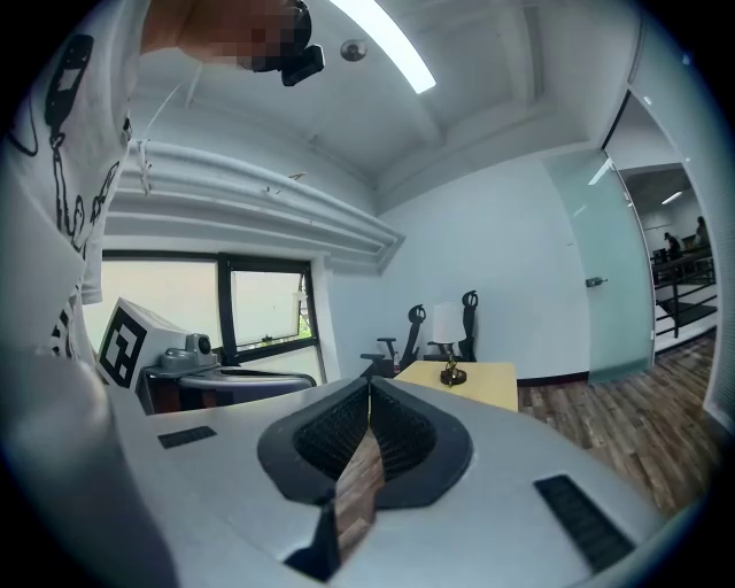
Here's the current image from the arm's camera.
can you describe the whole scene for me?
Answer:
it's a fisheye view of a white-walled room with a wood-look floor, a window on the left and a glass door on the right. a grey gripper with dark ribbed fingers fills the bottom, and past it there's a lamp with a white shade on a light wooden surface, with dark office chairs behind. someone's arm and patterned white top show along the left side.
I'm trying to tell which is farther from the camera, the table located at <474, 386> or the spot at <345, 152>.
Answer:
the spot at <345, 152>
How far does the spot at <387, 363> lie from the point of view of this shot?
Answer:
6.0 ft
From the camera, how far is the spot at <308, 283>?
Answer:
6.2 ft
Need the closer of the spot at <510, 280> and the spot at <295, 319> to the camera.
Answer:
the spot at <510, 280>
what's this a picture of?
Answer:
it's a wide, rounded view over a grey gripper into an office-like room with a lamp, some chairs, a window and a glass door.
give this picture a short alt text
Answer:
fisheye gripper view of an office room with a lamp
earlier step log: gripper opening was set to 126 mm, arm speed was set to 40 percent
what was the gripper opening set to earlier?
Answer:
the gripper opening was set to 126 mm.
